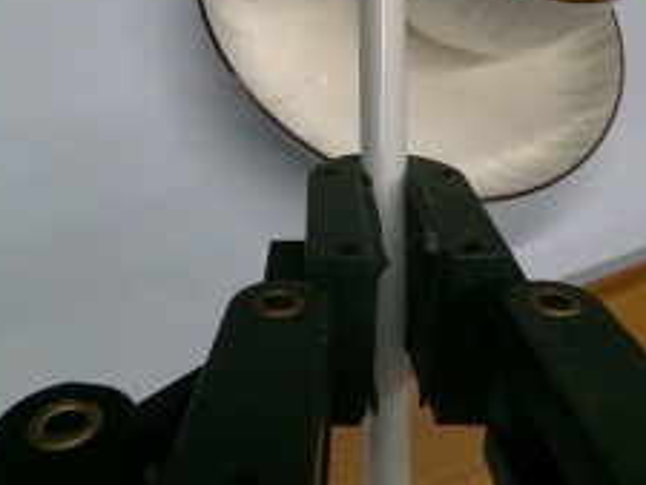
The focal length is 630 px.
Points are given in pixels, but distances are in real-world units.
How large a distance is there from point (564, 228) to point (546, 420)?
0.21 m

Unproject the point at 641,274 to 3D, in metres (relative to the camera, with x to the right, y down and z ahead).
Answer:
(0.127, 0.013, 0.246)

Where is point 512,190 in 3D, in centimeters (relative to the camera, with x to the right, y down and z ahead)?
(6.9, -1.9, 22.4)

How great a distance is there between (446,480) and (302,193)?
0.11m

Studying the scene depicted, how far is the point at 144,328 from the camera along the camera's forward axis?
0.659 ft

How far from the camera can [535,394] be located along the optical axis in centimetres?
6.5

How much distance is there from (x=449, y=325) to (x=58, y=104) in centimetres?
18.7

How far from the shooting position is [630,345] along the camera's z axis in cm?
6.6

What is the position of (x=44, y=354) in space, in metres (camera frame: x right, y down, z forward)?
(-0.084, 0.033, 0.191)

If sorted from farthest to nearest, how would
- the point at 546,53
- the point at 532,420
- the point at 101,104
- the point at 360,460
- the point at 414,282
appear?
the point at 546,53 → the point at 101,104 → the point at 360,460 → the point at 414,282 → the point at 532,420

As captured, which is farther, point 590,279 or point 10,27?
point 590,279

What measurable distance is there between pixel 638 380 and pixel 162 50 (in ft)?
0.71

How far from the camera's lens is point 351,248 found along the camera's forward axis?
0.268 feet

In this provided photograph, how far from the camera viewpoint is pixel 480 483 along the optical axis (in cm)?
20.9

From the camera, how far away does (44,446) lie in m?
0.06

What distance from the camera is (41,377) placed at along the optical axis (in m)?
0.19

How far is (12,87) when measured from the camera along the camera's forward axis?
216 mm

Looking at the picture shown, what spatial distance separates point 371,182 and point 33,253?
0.14 m

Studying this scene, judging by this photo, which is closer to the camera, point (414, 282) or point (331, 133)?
point (414, 282)

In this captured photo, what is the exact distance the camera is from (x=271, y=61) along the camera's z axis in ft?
0.77

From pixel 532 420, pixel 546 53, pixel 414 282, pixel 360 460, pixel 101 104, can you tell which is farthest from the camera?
pixel 546 53

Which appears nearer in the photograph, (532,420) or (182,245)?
(532,420)

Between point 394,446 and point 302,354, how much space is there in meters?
0.04
